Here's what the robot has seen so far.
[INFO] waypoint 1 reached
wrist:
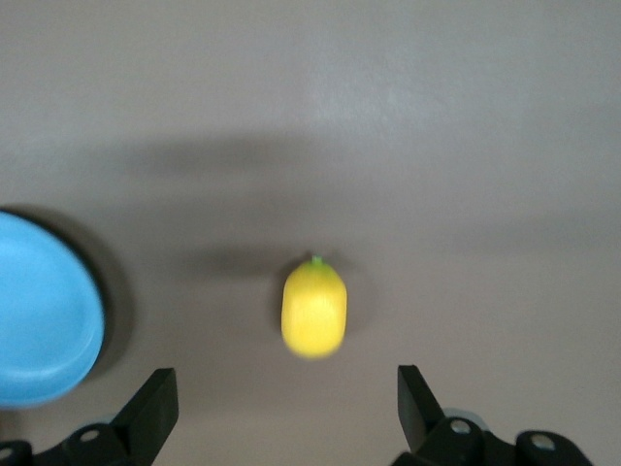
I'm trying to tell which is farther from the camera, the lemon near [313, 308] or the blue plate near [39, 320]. blue plate
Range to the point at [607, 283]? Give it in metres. 0.374
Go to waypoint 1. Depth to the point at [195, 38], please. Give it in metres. 0.311
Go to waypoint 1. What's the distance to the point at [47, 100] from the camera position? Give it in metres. 0.323
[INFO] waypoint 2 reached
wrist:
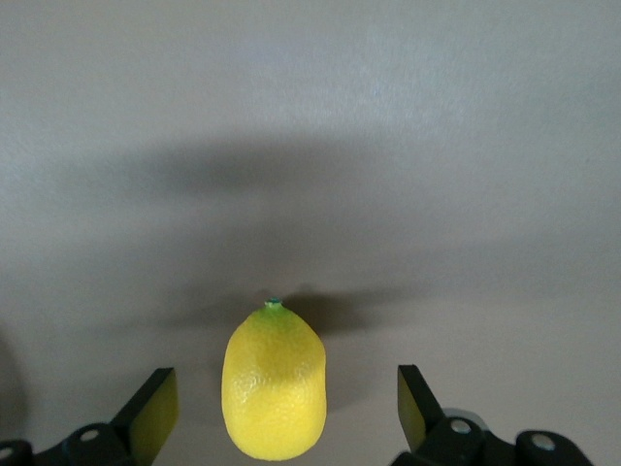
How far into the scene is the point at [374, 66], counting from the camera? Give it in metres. 0.200
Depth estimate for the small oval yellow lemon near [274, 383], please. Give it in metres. 0.187
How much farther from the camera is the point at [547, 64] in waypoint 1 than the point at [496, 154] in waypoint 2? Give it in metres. 0.110
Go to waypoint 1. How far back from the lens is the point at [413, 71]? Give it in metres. 0.319
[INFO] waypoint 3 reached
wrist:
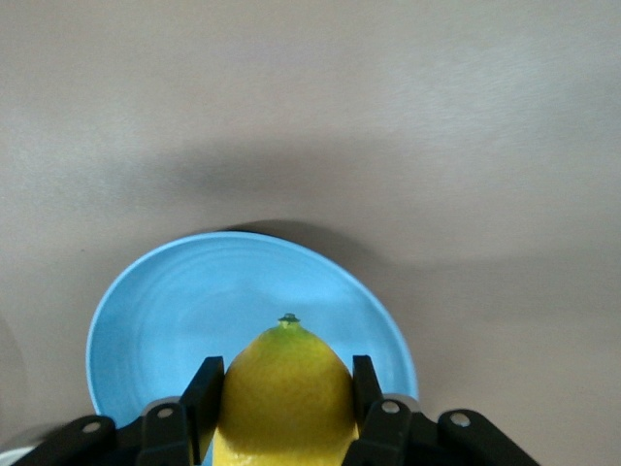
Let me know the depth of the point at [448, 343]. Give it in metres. 0.226
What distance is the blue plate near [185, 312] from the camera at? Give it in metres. 0.234
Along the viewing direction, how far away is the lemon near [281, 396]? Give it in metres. 0.125
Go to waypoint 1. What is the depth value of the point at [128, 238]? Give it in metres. 0.356
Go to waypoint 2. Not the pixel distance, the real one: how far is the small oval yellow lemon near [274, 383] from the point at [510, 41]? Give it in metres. 0.215
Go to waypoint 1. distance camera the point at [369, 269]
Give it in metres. 0.367
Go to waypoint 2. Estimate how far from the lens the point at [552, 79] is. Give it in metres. 0.199
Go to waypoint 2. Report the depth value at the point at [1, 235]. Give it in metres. 0.229
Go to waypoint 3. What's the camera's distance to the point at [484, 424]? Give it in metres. 0.104
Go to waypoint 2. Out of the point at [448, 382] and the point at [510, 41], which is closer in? point at [510, 41]
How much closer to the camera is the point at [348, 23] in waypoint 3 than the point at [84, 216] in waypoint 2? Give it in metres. 0.034
